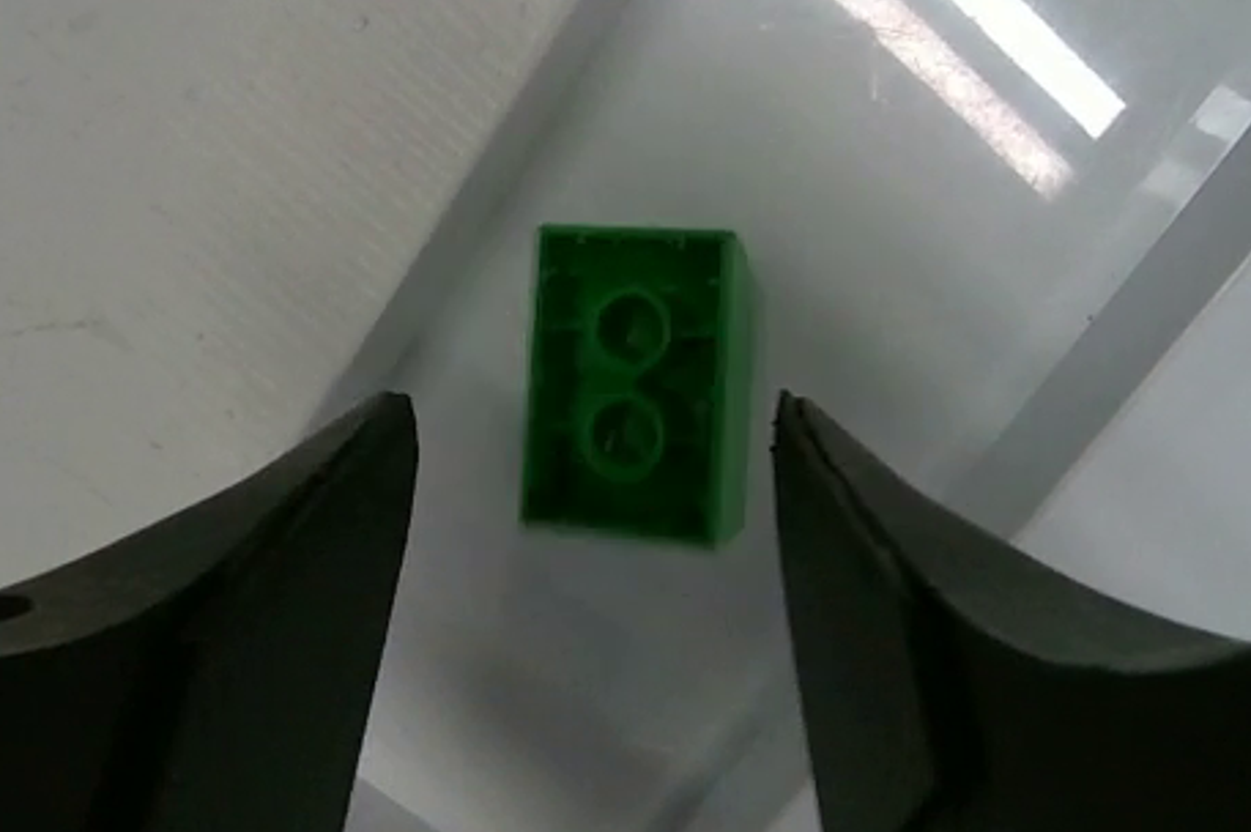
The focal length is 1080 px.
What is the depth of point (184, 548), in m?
0.090
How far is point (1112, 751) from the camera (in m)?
0.049
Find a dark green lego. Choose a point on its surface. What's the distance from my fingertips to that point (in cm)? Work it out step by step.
Where the fingertips would meet: at (592, 423), depth ≈ 14.9 cm
Dark green lego: at (639, 379), depth ≈ 16.7 cm
Ahead = object depth − fingertip depth = 16.7 − 14.9 = 1.8 cm
Right of the fingertips ≈ 0.6 cm
Down from the fingertips ≈ -0.5 cm
Distance = √(ahead² + right² + down²) = √(1.8² + 0.6² + (-0.5)²) = 2.0 cm
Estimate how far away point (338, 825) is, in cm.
11.4
